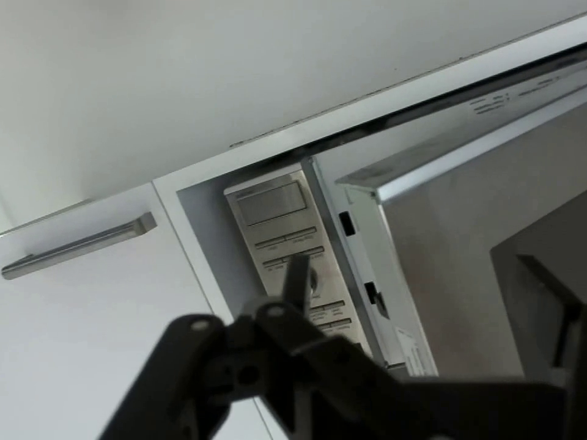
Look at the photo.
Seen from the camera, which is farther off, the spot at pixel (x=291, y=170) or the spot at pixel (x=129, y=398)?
It's the spot at pixel (x=291, y=170).

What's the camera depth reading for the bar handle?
About 0.463 m.

